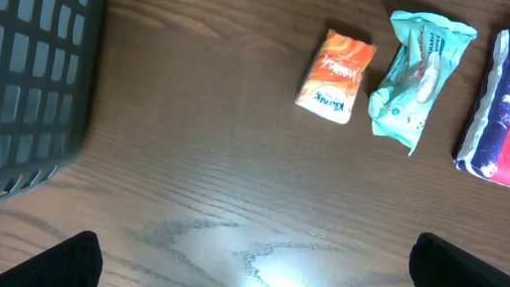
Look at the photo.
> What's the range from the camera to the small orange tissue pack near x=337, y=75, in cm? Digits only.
28.5
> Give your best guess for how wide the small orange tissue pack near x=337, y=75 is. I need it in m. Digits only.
0.046
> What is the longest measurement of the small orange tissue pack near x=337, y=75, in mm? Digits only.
74
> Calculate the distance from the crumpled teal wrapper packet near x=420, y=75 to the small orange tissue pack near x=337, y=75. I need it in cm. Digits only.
6.9
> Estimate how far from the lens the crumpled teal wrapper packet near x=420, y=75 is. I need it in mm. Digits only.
271
